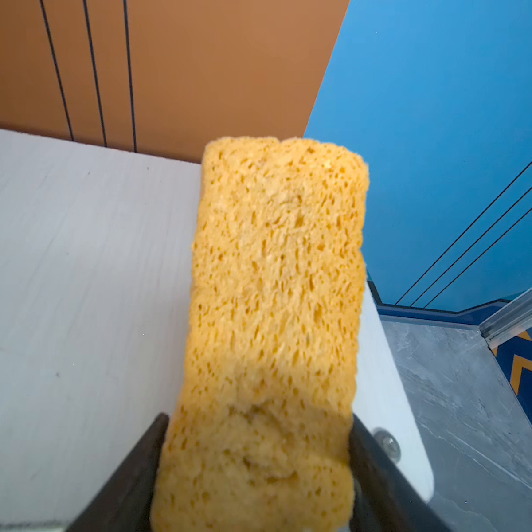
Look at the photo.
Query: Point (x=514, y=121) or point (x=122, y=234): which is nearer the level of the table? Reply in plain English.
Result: Of point (x=514, y=121) and point (x=122, y=234), point (x=122, y=234) is lower.
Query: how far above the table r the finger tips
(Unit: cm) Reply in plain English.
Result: The tool tip's height over the table is 2.8 cm.
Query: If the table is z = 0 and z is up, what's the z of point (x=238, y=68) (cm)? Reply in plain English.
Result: Relative to the table, the height of point (x=238, y=68) is 2.1 cm.
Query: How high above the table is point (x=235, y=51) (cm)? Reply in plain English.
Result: Relative to the table, the height of point (x=235, y=51) is 3.4 cm.
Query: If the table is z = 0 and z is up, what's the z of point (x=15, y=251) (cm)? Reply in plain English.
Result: Measured up from the table, point (x=15, y=251) is at 0.0 cm.
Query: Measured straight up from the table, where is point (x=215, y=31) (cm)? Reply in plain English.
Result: Point (x=215, y=31) is 4.6 cm above the table.
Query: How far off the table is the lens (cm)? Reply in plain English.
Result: The lens's height over the table is 13.0 cm.
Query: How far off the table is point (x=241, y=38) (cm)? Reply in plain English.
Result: Measured up from the table, point (x=241, y=38) is at 4.6 cm.
